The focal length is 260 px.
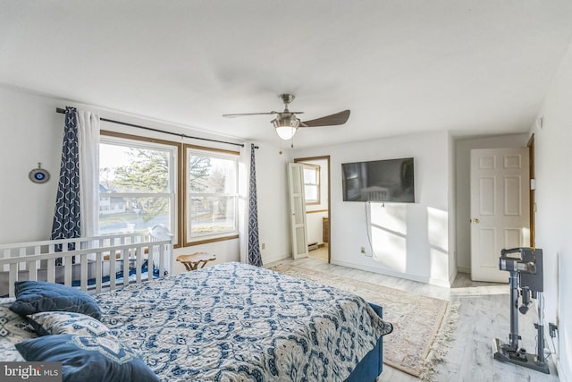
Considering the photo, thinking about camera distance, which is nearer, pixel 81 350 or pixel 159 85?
pixel 81 350

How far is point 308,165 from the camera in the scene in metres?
6.74

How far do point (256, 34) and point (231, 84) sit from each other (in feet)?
2.54

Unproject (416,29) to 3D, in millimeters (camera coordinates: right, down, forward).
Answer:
(762, -936, 1542)

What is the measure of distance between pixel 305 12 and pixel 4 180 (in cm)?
313

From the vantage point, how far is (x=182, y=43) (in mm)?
1709

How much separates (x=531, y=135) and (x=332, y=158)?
2882mm

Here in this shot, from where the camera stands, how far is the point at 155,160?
3656mm

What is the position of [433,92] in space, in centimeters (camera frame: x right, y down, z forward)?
(139, -92, 249)

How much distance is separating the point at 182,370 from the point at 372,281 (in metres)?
3.59

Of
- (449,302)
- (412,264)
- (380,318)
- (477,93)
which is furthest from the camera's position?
(412,264)

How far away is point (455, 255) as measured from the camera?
4555 mm

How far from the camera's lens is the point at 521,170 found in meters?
3.92

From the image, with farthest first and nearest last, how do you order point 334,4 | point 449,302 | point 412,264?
point 412,264 > point 449,302 > point 334,4

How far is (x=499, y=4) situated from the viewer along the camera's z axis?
4.36 feet

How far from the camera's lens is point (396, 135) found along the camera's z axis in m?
4.28

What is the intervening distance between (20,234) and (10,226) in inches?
4.3

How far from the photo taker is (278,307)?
1765mm

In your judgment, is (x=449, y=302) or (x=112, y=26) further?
(x=449, y=302)

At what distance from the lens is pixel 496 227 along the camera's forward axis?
4.05 m

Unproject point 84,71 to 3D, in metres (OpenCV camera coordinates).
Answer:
(-1.61, -0.96, 2.12)

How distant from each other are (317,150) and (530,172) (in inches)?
130

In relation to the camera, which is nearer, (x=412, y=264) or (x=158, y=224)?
(x=158, y=224)
